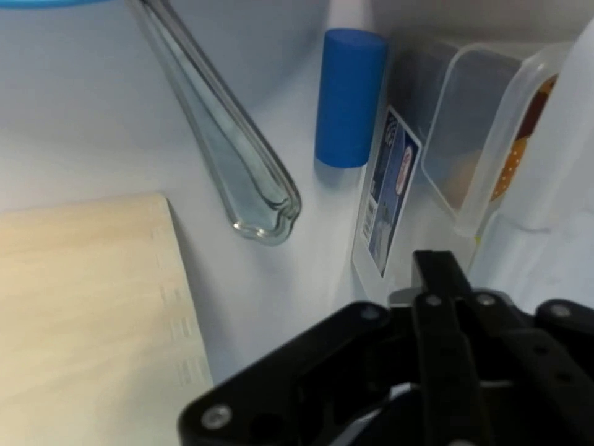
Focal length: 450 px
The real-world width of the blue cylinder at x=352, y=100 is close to 30 millimeters.
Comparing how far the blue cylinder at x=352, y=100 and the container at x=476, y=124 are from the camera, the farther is the blue cylinder.
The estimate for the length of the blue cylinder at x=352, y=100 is 69 millimeters.
